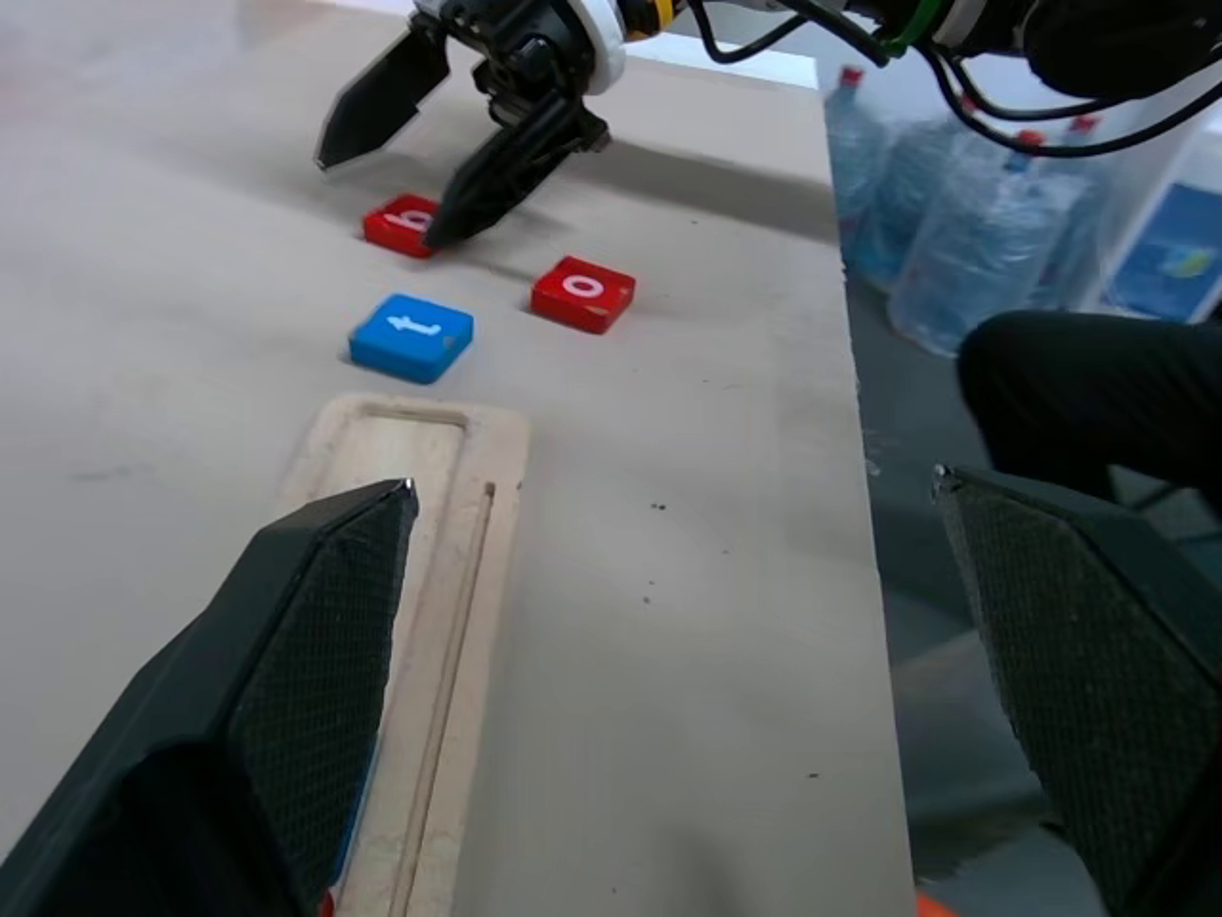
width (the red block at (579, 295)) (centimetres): 3.2
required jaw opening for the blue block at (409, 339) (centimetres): 3.0
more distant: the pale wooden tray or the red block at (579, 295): red block
